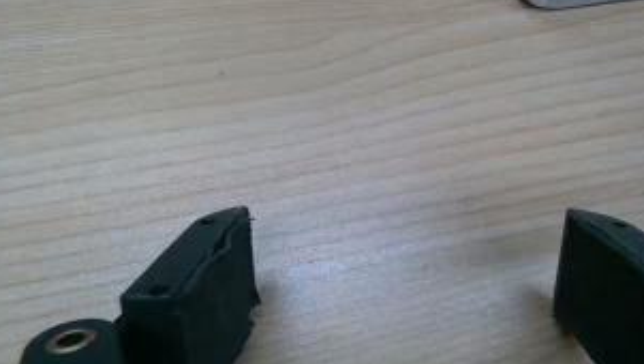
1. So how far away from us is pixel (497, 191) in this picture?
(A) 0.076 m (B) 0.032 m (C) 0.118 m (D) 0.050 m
C
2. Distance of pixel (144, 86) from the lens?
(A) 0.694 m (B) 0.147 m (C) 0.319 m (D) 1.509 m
B
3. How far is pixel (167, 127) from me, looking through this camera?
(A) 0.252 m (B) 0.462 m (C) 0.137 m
C
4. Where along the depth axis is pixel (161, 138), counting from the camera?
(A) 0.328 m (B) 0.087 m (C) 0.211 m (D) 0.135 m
D
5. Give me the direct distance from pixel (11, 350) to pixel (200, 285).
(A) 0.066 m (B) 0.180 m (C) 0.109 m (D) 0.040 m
A
